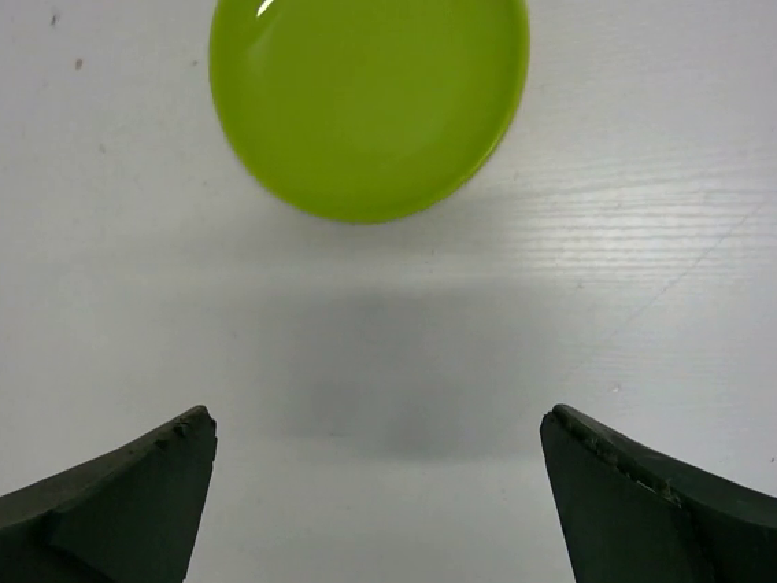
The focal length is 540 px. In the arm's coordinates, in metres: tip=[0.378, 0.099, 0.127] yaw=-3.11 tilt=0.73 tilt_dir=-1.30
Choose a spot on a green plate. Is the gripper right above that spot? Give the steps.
Green plate: pixel (363, 109)
Where the gripper would land: (433, 341)
Error right in the image ≈ -0.033 m
Error up in the image ≈ 0.115 m
Image right, in the arm's axes = (cos(yaw), sin(yaw)) = (cos(-3.11), sin(-3.11)) = (-1.000, -0.032)
Image up, in the arm's axes = (-sin(yaw), cos(yaw)) = (0.032, -1.000)
Move = error right × image right + error up × image up = -0.033 × (-1.000, -0.032) + 0.115 × (0.032, -1.000) = (0.037, -0.114) m
New position = tip + move = (0.378, 0.099) + (0.037, -0.114) = (0.415, -0.015) m
Length of the move = √(0.037² + (-0.114)²) = 0.120 m
Lined up (within 0.02 m)? 0.120 ≥ 0.02, so no
